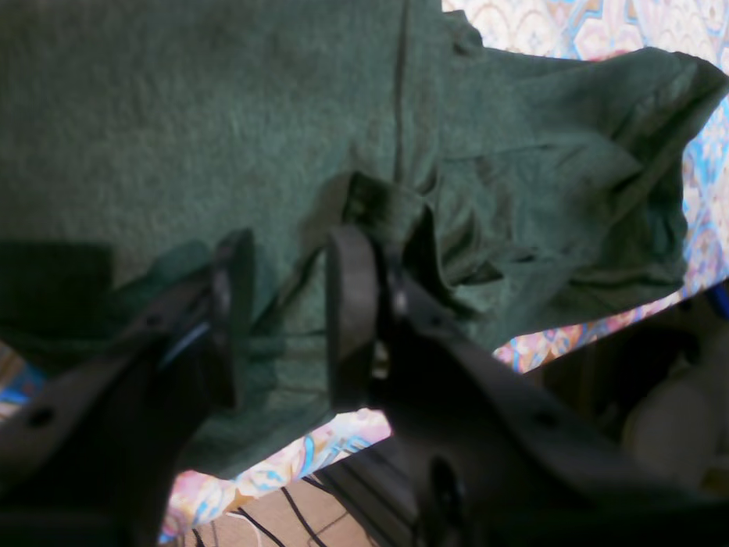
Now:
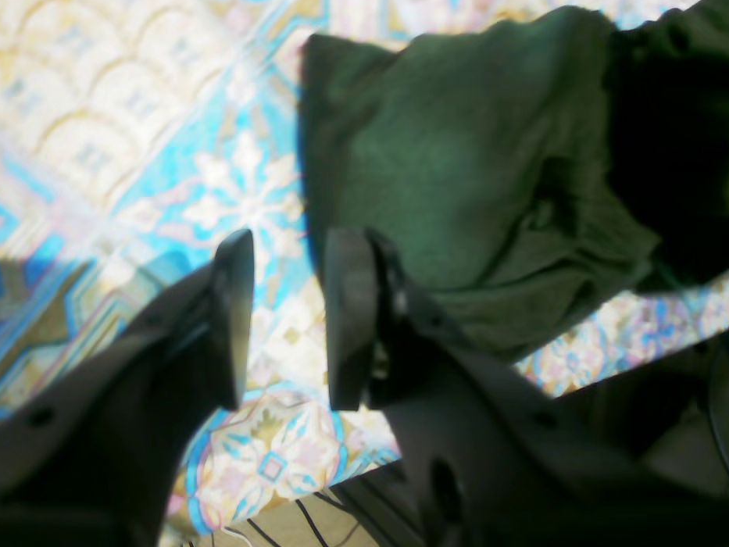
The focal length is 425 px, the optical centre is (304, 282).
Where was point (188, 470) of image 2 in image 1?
hidden
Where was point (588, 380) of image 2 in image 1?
[567, 348]
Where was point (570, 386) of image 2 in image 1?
[549, 355]
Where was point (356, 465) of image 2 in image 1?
[325, 455]
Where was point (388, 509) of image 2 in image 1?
[367, 493]
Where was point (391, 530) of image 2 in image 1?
[371, 512]
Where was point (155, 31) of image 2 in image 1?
out of view
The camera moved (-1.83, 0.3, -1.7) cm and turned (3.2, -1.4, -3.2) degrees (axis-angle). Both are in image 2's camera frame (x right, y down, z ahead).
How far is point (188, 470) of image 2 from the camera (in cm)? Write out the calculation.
Same point in image 1: hidden, so can't triangulate
Depth by eye ≈ 19.7 cm
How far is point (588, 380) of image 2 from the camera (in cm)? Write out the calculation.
Same point in image 1: (567, 348)
Lens distortion: small
With the camera's turn undone = (567, 348) rotated by (-3.2, 1.4, 3.2) degrees = (580, 389)
Shift in y = 389 - 380 = 9 px, too small to triangulate
Depth by eye ≈ 33.8 cm
